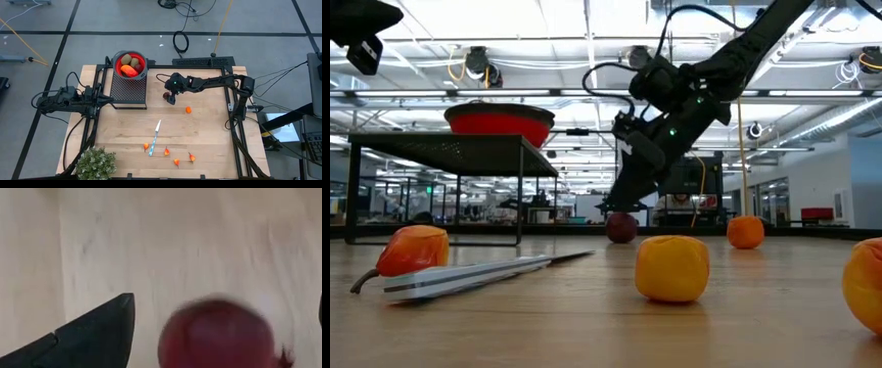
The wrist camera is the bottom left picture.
(1) Determine the left-right offset of the dark-red round fruit at column 217, row 355 from the fingertips. (in cm) Answer in JSON. Count right as positive.
Solution: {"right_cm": -0.3}
(2) up or down, tool frame, gripper line to the dark-red round fruit at column 217, row 355, how far
(in cm) Answer in JSON. Positive means up.
Solution: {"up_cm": -2.1}
